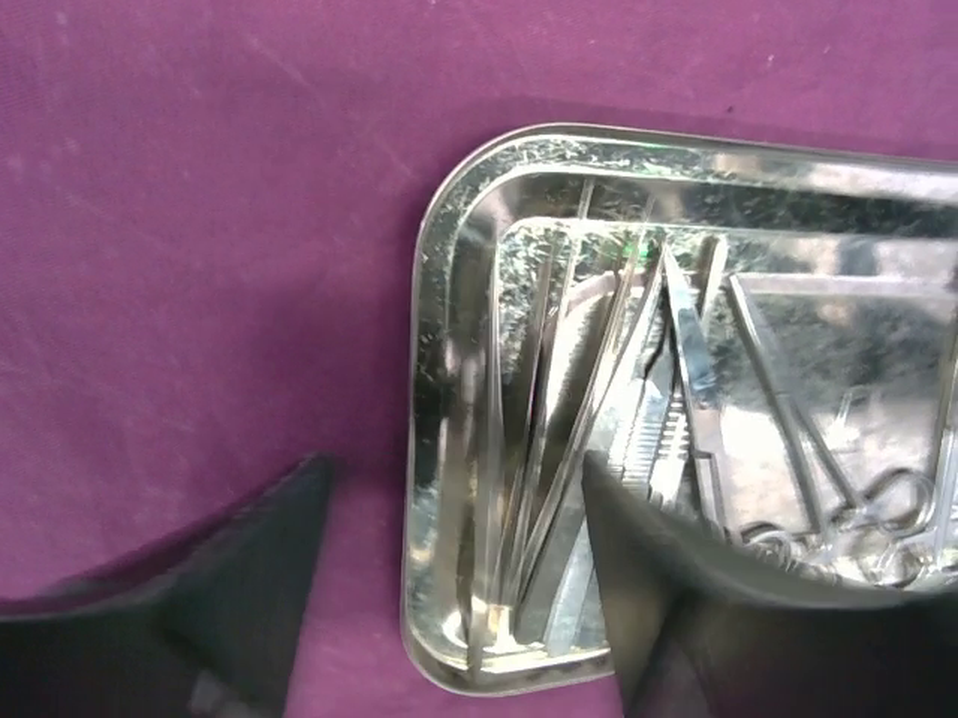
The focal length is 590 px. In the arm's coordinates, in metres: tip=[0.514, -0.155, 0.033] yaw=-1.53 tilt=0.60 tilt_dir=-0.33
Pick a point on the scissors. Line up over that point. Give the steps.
Scissors: at (859, 512)
Where the gripper would land: (450, 447)
Gap right in the picture ≈ 0.151 m
Gap up in the picture ≈ -0.044 m
Picture right, in the arm's axes = (cos(yaw), sin(yaw)) = (cos(-1.53), sin(-1.53)) = (0.041, -0.999)
Picture up, in the arm's axes = (-sin(yaw), cos(yaw)) = (0.999, 0.041)
Move = gap right * picture right + gap up * picture up = 0.151 * (0.041, -0.999) + (-0.044) * (0.999, 0.041) = (-0.038, -0.153) m
Target = tip + move = (0.514, -0.155) + (-0.038, -0.153) = (0.476, -0.308) m
Length of the move = sqrt((-0.038)^2 + (-0.153)^2) = 0.158 m
Lined up before moving (within 0.02 m)? 0.158 >= 0.02, so no
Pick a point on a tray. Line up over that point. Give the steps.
Tray: at (843, 246)
Where the gripper would land: (450, 447)
Gap right in the picture ≈ 0.119 m
Gap up in the picture ≈ 0.052 m
Picture right, in the arm's axes = (cos(yaw), sin(yaw)) = (cos(-1.53), sin(-1.53)) = (0.041, -0.999)
Picture up, in the arm's axes = (-sin(yaw), cos(yaw)) = (0.999, 0.041)
Move = gap right * picture right + gap up * picture up = 0.119 * (0.041, -0.999) + 0.052 * (0.999, 0.041) = (0.057, -0.117) m
Target = tip + move = (0.514, -0.155) + (0.057, -0.117) = (0.571, -0.272) m
Length of the move = sqrt(0.057^2 + (-0.117)^2) = 0.130 m
Lined up before moving (within 0.02 m)? 0.130 >= 0.02, so no
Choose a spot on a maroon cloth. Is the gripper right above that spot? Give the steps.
Maroon cloth: at (225, 165)
Where the gripper would land: (450, 447)
Gap right in the picture ≈ -0.049 m
Gap up in the picture ≈ 0.071 m
Picture right, in the arm's axes = (cos(yaw), sin(yaw)) = (cos(-1.53), sin(-1.53)) = (0.041, -0.999)
Picture up, in the arm's axes = (-sin(yaw), cos(yaw)) = (0.999, 0.041)
Move = gap right * picture right + gap up * picture up = -0.049 * (0.041, -0.999) + 0.071 * (0.999, 0.041) = (0.069, 0.052) m
Target = tip + move = (0.514, -0.155) + (0.069, 0.052) = (0.583, -0.103) m
Length of the move = sqrt(0.069^2 + 0.052^2) = 0.086 m
Lined up (within 0.02 m)? 0.086 >= 0.02, so no
